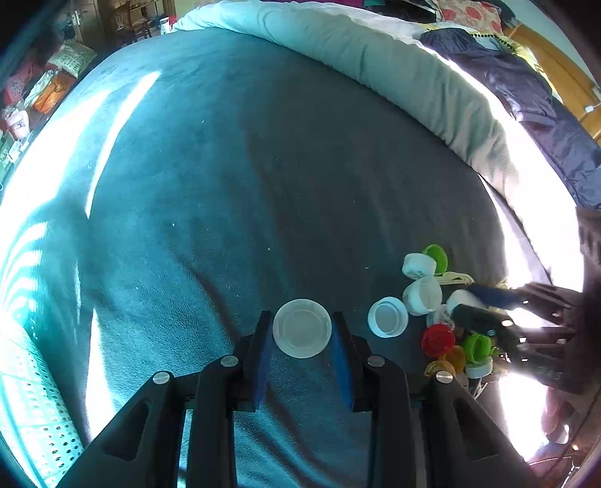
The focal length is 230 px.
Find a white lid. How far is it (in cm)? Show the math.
Pixel: (301, 324)
Opposite edges: (302, 298), (302, 358)
Apparent size = 358 - 298 = 60 px
Actual size ≈ 3.0 cm
Depth = focal length × actual size / apparent size = 230 × 3.0 / 60 = 11.5 cm
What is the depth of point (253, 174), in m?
0.21
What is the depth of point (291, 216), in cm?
19.6
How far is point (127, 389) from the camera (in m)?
0.13
